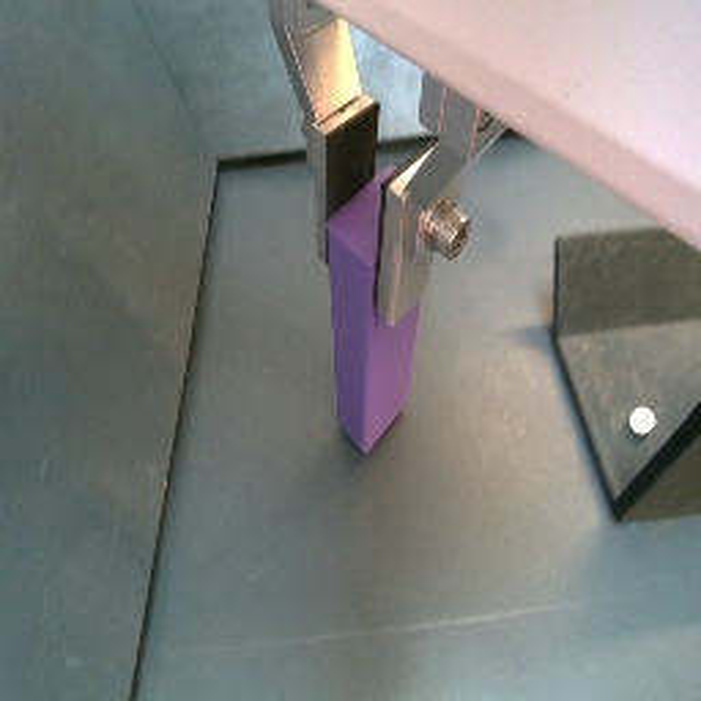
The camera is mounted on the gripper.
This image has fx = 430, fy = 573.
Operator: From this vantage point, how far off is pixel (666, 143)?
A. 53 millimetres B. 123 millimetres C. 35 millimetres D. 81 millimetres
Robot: A.
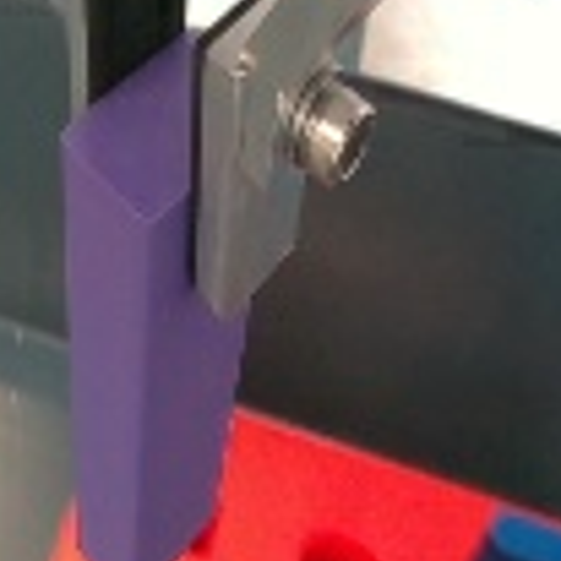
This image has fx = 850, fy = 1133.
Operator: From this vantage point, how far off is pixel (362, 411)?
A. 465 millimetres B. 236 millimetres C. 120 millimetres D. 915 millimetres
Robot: A.
